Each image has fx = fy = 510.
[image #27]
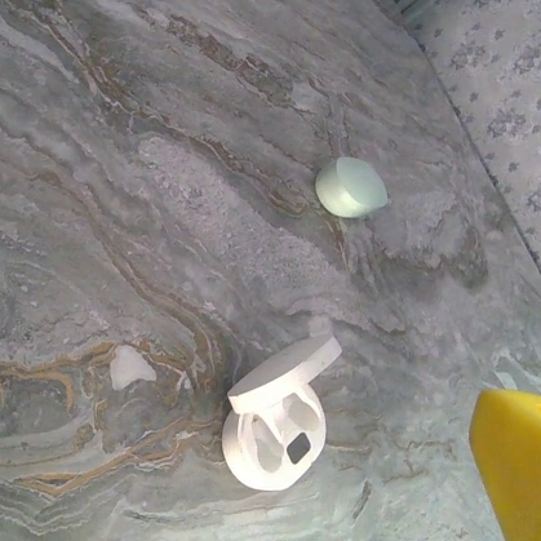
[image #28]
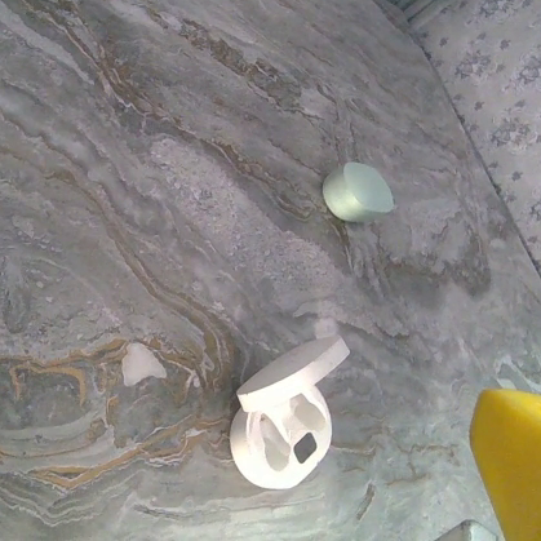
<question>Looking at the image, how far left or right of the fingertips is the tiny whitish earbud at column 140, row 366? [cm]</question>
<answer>It's 3.1 cm left.</answer>
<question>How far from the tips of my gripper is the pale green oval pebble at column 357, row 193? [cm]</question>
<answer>The gap is 28.3 cm.</answer>
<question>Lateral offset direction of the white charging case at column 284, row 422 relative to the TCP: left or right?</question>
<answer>Pretty sure it's right.</answer>
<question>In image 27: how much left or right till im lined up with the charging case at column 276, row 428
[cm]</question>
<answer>2.8 cm right to line up with the charging case at column 276, row 428.</answer>
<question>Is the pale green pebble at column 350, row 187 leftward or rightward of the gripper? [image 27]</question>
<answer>right</answer>
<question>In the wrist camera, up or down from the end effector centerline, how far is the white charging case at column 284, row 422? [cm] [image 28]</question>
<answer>10.4 cm down in the wrist view.</answer>
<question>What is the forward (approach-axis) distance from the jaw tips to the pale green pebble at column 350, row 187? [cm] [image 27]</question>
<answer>Around 25.9 cm forward.</answer>
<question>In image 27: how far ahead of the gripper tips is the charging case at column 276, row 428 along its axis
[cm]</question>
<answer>Around 9.6 cm forward.</answer>
